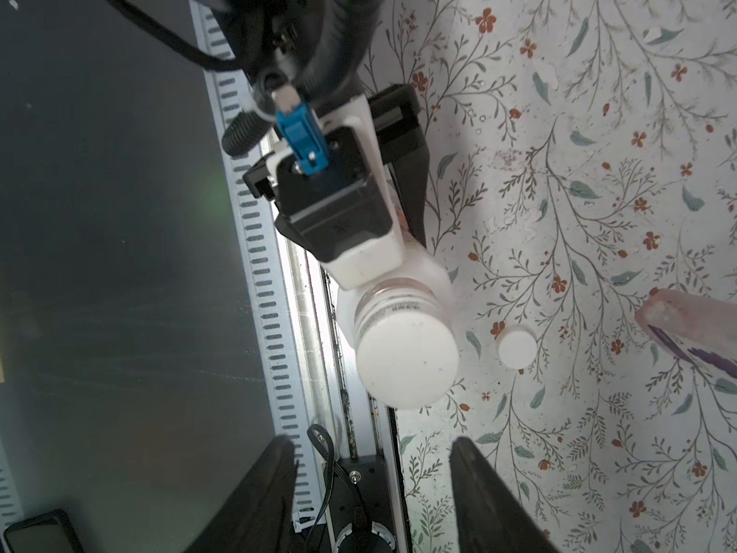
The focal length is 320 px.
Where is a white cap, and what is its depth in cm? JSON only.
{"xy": [518, 348], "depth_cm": 32.4}
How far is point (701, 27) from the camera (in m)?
0.287
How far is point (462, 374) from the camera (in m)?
0.342
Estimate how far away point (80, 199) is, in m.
0.335
